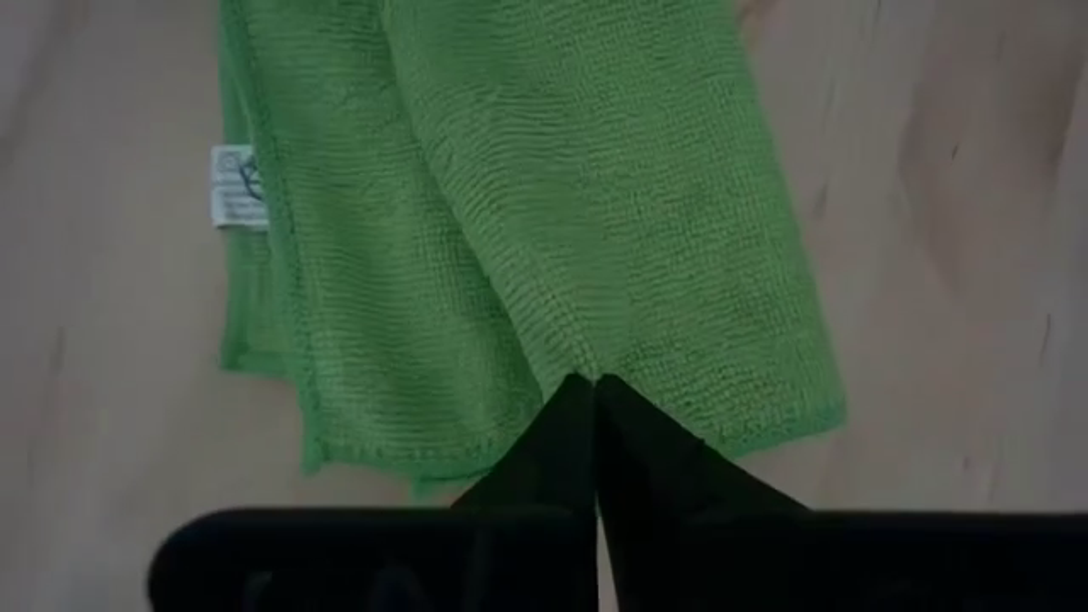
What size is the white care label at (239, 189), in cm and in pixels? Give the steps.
Actual size ~ 1.9 cm
Edges: (239, 145), (239, 225)
Apparent size = 225 - 145 = 80 px
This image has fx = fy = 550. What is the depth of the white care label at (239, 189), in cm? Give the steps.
Distance from the camera = focal length * actual size / apparent size = 550 * 1.9 / 80 = 13.1 cm
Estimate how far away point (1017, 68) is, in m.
0.163
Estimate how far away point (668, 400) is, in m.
0.119
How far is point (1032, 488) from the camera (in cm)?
15.5
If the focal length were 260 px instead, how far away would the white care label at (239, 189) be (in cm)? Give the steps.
Distance from the camera = focal length * actual size / apparent size = 260 * 1.9 / 80 = 6.2 cm
